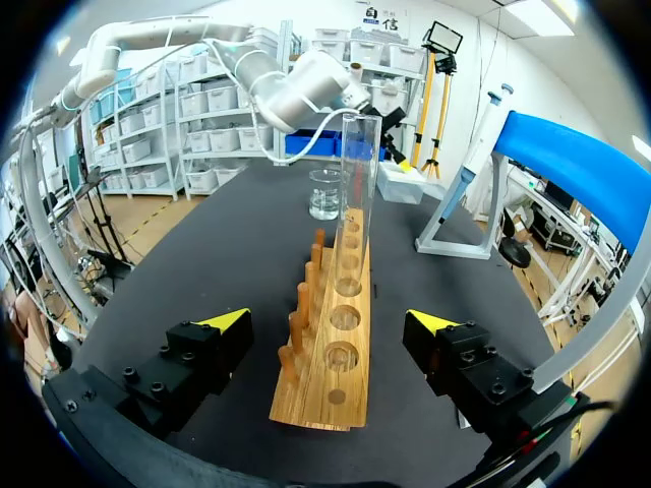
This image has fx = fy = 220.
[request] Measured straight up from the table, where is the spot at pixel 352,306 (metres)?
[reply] 0.087 m
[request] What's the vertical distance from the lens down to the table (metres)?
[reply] 0.212 m
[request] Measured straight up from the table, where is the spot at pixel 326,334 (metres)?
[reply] 0.086 m
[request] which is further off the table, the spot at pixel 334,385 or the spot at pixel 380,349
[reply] the spot at pixel 334,385
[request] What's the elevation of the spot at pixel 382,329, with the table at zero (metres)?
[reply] 0.000 m
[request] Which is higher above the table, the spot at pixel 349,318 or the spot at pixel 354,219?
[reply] the spot at pixel 354,219
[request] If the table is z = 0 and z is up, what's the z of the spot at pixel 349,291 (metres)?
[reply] 0.090 m
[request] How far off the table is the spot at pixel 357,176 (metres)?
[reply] 0.175 m
